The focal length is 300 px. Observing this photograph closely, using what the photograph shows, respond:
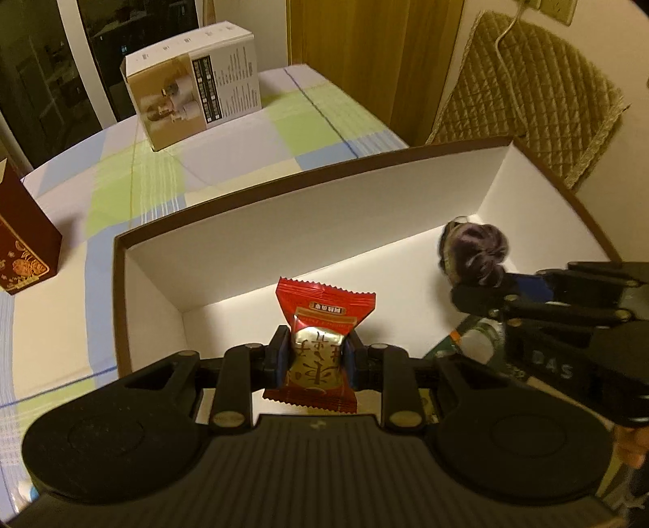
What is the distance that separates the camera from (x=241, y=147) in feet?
1.240

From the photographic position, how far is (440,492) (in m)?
0.038

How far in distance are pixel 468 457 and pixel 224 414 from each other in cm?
5.4

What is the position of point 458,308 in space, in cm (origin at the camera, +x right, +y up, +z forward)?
(8.5, -2.8, 17.2)

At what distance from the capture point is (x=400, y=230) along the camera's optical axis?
0.922 ft

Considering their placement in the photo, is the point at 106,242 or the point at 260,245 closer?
the point at 260,245

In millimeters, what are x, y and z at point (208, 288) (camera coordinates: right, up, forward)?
(-93, -22, 240)

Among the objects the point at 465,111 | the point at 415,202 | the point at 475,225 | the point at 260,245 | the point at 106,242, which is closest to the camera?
the point at 475,225

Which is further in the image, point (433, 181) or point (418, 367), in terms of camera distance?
point (433, 181)

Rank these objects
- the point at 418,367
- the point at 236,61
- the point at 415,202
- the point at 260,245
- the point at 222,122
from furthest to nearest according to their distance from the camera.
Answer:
the point at 222,122, the point at 236,61, the point at 415,202, the point at 260,245, the point at 418,367

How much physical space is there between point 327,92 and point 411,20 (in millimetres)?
363

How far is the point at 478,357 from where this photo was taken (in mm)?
214

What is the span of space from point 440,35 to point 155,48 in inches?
27.36

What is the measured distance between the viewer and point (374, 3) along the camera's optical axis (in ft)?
1.524

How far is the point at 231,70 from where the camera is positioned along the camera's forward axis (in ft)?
1.138

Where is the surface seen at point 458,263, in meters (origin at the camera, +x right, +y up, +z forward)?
(0.082, -0.001, 0.167)

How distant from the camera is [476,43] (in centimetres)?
52.2

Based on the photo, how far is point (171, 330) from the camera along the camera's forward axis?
21.1 centimetres

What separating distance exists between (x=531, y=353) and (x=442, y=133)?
0.819 meters

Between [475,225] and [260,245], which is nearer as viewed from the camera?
[475,225]

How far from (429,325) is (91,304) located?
0.341 m

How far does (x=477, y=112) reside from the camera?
629mm

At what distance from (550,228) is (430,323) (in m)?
0.148
